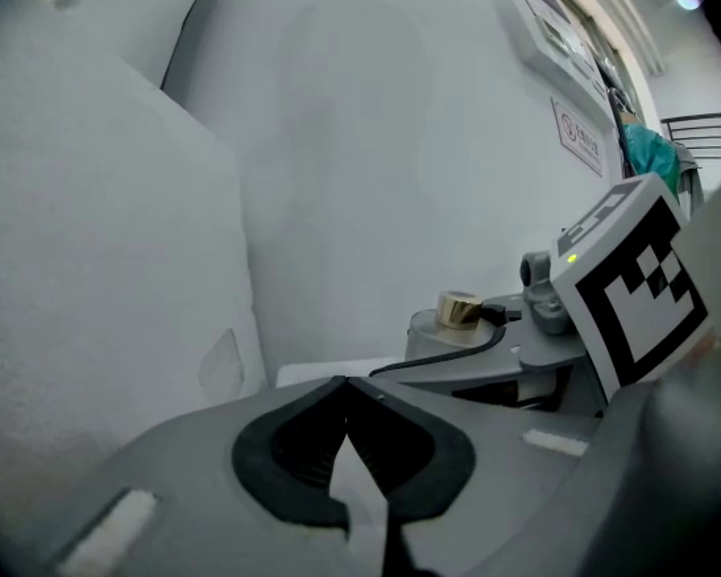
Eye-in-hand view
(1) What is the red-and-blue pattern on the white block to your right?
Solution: The pattern on that block is actually black and white, and it looks like a square marker.
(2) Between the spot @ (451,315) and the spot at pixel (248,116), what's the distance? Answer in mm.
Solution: 260
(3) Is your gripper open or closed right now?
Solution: It looks closed, with the tips together.
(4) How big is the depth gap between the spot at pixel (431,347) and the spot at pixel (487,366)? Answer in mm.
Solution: 37
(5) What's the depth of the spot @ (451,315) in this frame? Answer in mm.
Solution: 127
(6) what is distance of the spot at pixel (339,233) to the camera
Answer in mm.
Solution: 199
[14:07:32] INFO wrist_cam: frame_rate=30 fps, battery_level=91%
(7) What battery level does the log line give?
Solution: 91%
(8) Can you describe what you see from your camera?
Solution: Your black-tipped gripper is in the foreground on a grey body, facing a plain pale wall. To the right are a gold-coloured cylindrical piece, a black cable and a white block with black-and-white square markers. Further back at the upper right are a small sign with red markings, something teal and a dark metal rack.
